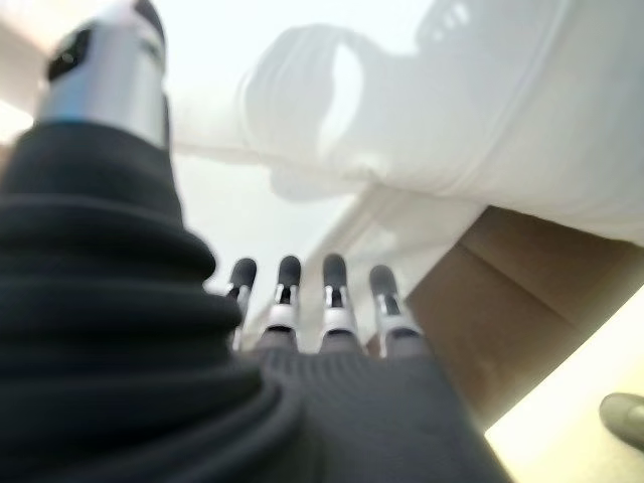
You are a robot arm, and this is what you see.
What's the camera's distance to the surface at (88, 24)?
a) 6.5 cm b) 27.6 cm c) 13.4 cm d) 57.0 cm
a) 6.5 cm
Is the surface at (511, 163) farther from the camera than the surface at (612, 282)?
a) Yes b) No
b) No
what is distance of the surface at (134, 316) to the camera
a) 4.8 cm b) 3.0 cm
a) 4.8 cm
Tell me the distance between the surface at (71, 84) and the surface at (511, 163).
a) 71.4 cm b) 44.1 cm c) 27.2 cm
c) 27.2 cm
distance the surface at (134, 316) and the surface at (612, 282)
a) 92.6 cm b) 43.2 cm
b) 43.2 cm
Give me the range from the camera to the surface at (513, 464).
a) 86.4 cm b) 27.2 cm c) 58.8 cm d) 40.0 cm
d) 40.0 cm
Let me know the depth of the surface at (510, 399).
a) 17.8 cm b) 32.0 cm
b) 32.0 cm
